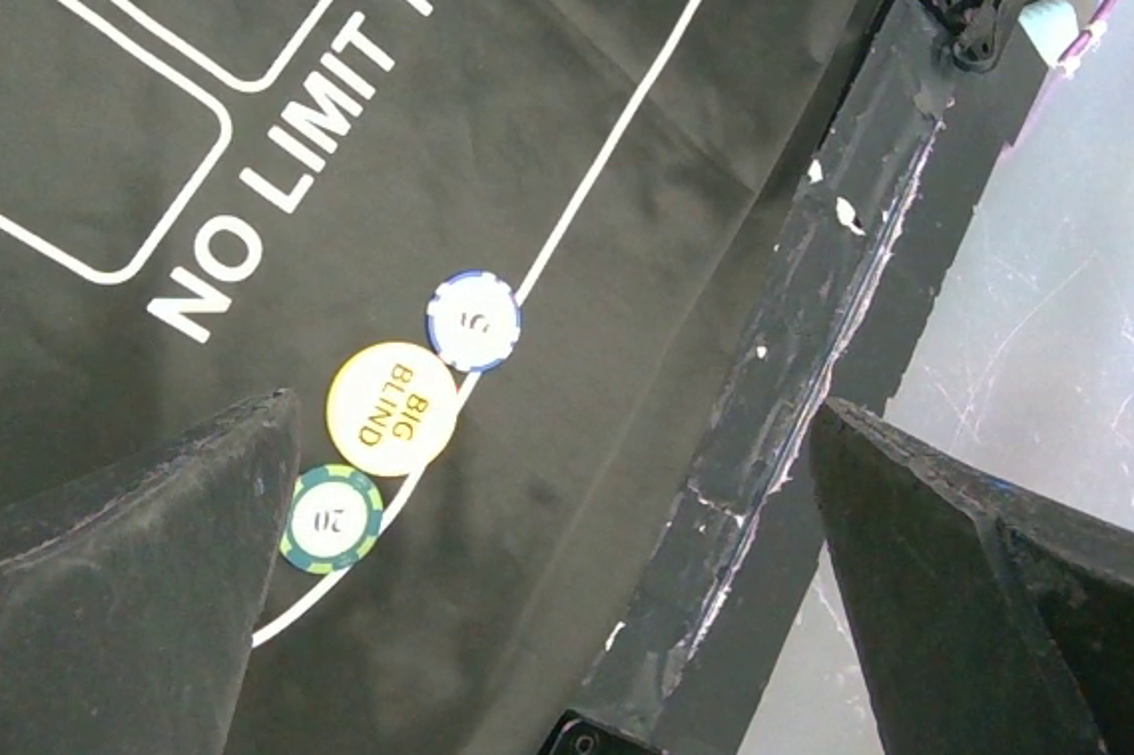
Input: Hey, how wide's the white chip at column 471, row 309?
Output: Approx. 3.8 cm.
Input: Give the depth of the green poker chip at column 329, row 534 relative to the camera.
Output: Approx. 31.6 cm.
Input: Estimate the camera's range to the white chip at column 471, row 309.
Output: Approx. 34.2 cm.
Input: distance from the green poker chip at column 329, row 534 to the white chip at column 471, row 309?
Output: Approx. 10.0 cm.
